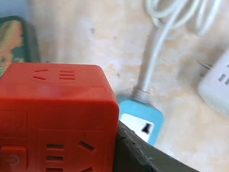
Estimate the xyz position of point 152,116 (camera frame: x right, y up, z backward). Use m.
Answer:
(0.037, -0.031, -0.292)

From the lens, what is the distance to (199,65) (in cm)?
32.5

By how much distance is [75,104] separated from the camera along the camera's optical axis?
11.3 cm

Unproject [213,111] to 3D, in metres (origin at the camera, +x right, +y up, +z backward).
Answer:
(0.106, -0.028, -0.332)

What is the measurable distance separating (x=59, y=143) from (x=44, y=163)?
12 millimetres

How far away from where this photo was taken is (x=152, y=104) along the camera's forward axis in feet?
1.06

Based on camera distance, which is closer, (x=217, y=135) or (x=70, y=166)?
(x=70, y=166)

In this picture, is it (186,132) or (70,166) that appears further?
(186,132)

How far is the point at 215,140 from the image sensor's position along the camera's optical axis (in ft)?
1.10

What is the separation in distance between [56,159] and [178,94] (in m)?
0.23

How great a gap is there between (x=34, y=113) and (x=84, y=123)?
0.02m

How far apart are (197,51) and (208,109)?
0.216ft

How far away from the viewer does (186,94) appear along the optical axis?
32.6cm

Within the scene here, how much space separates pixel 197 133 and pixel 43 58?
0.626 feet

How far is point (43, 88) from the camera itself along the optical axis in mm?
120

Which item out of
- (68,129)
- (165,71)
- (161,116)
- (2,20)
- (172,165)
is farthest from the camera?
(165,71)

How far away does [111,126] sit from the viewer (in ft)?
0.39

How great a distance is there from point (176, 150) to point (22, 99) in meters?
0.25

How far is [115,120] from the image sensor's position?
12.0 cm

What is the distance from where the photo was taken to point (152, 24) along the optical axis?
1.029 ft

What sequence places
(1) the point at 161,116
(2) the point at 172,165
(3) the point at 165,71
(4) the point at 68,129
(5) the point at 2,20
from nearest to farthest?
(2) the point at 172,165 < (4) the point at 68,129 < (5) the point at 2,20 < (1) the point at 161,116 < (3) the point at 165,71

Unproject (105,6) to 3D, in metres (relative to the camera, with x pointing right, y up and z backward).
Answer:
(-0.011, 0.087, -0.305)

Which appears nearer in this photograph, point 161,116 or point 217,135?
point 161,116
